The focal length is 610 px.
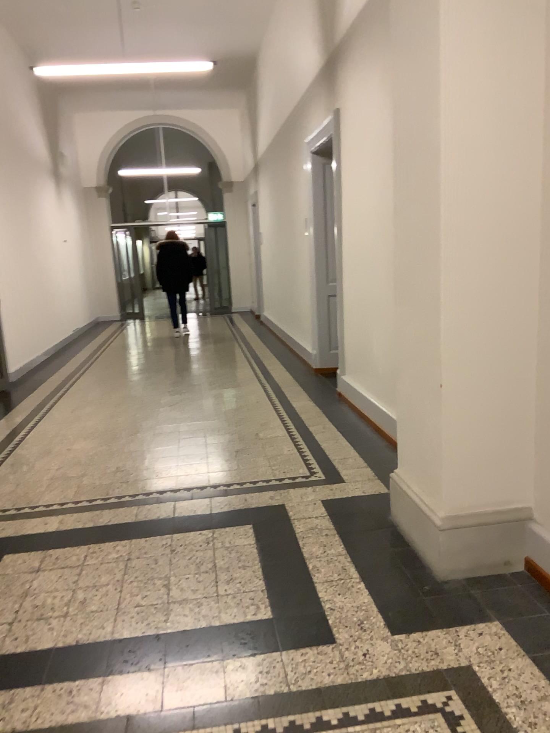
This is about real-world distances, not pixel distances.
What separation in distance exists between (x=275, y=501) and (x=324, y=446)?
2.98 ft

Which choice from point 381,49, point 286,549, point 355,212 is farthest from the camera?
point 355,212

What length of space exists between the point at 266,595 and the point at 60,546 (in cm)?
115

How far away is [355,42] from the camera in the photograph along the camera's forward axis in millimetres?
4480

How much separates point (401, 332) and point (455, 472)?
27.1 inches

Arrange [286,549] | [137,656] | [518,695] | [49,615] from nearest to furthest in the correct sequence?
[518,695] < [137,656] < [49,615] < [286,549]

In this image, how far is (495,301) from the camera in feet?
7.80

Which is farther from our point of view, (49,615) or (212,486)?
(212,486)

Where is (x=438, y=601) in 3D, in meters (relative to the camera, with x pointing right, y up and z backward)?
(0.64, -0.94, -2.35)

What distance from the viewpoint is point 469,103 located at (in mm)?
2232

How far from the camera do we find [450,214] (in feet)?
7.47

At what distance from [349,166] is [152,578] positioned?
3434 millimetres

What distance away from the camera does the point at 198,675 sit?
2.01 m

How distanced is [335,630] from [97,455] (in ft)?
8.38

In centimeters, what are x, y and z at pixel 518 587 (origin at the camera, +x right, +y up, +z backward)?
(97, -90, -239)

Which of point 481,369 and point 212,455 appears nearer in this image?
point 481,369

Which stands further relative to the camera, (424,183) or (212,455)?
(212,455)

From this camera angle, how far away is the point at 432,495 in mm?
2584

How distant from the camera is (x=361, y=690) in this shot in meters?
1.90

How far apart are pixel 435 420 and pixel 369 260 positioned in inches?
93.8

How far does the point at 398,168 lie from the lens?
2.61 m

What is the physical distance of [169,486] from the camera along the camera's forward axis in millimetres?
3650

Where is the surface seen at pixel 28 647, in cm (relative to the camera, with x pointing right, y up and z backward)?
(-89, -105, -221)
